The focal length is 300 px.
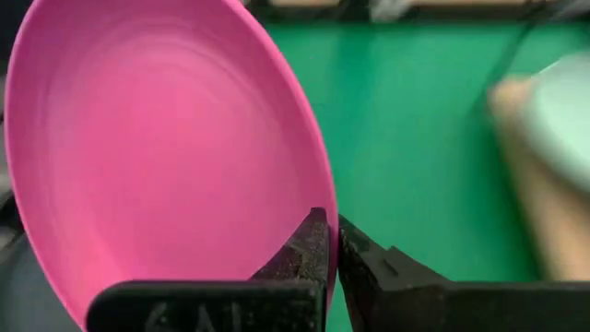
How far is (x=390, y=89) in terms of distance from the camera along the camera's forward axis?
1.313 feet

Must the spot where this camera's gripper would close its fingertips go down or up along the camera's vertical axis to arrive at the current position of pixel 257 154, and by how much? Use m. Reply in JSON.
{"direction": "up", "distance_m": 0.024}

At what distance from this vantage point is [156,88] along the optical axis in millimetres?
138

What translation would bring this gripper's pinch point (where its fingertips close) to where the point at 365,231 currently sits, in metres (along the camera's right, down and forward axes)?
(0.057, 0.044, 0.182)

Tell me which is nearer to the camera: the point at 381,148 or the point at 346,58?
the point at 381,148

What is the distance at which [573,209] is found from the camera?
0.796ft

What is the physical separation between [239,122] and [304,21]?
45.3cm

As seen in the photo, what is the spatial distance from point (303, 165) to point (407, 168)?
0.812 feet

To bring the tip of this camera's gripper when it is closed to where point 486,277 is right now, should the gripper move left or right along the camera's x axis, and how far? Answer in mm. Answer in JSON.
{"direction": "right", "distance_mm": 156}

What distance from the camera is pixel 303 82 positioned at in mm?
423

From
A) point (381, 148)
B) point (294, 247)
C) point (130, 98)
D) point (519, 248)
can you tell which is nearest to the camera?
point (294, 247)

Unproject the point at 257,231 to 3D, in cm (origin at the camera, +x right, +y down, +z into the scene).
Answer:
(-1.7, 2.8, 13.0)

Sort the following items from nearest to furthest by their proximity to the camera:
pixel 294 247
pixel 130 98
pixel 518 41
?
pixel 294 247, pixel 130 98, pixel 518 41

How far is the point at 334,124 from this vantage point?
373mm

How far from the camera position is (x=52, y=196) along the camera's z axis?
163 mm

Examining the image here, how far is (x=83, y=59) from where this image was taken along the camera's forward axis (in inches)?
5.70

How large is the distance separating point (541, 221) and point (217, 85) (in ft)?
0.931

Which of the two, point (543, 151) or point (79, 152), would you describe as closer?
point (79, 152)

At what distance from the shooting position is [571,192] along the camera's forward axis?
9.85 inches

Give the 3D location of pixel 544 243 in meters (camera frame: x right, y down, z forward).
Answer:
(0.205, 0.063, 0.244)

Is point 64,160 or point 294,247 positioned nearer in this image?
point 294,247

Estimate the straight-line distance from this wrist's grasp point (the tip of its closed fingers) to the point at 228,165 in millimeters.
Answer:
50

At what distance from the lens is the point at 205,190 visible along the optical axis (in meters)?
0.138

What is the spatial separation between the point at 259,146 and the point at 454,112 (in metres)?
0.329

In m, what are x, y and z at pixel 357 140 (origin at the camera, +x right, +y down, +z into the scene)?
(0.073, -0.032, 0.356)

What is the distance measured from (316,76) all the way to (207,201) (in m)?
0.331

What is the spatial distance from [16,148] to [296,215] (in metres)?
0.152
